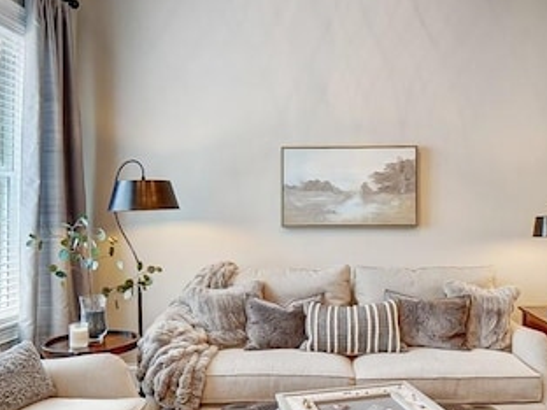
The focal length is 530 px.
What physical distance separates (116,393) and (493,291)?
2046 mm

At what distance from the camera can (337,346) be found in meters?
2.88

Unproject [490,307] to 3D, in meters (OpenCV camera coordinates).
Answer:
(1.23, 0.58, 2.87)

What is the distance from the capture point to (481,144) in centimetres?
352

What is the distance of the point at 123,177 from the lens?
3926mm

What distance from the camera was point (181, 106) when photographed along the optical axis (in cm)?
384

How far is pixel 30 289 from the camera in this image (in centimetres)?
323

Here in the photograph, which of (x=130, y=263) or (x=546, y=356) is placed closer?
(x=546, y=356)

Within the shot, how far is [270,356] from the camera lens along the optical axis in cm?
279

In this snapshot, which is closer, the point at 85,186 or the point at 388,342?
the point at 388,342

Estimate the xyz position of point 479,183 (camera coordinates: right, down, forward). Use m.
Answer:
(1.43, -0.15, 3.52)

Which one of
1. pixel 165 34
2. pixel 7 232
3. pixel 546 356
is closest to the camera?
pixel 546 356

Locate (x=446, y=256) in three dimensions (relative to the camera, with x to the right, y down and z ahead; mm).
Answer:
(1200, 358, 3541)

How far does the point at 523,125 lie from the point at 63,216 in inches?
119

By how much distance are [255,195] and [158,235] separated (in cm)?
73

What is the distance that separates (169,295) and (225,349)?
0.98 metres

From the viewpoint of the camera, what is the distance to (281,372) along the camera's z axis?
2.65 meters

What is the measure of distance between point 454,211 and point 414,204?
294 mm

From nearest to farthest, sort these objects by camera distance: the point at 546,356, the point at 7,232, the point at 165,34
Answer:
the point at 546,356, the point at 7,232, the point at 165,34

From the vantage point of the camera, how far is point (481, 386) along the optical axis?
2487 millimetres

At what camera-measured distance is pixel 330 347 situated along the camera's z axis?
9.47 feet

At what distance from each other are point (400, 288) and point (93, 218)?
2204 millimetres
